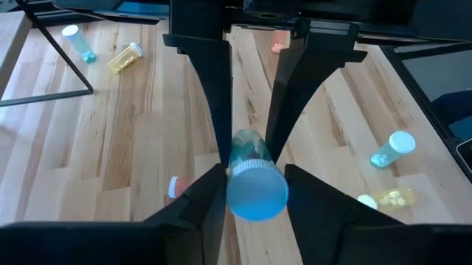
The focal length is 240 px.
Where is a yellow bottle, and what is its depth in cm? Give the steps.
Pixel: (131, 54)
Endpoints: (112, 70), (139, 46)
Size in pixels = √((139 - 112)² + (70 - 46)²) = 36 px
True size ≈ 6.4 cm
Depth = focal length × true size / size in pixels = 240 × 6.4 / 36 = 42.7 cm
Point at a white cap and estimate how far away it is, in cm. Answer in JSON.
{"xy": [402, 142], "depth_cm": 27.6}
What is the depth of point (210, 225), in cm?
6.7
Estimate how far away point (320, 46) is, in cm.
11.4
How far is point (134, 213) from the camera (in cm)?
30.1
